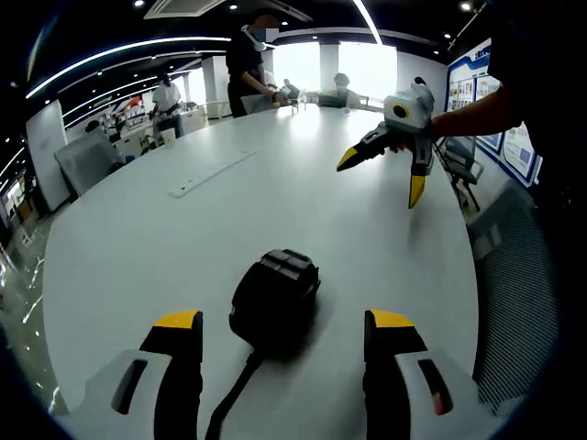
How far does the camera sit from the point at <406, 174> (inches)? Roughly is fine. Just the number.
18
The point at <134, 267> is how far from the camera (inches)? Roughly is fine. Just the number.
9
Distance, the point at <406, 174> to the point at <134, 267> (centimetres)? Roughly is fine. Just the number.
67
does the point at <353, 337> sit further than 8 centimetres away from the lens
yes
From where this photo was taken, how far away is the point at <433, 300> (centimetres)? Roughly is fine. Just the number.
19
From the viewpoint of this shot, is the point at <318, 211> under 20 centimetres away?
no
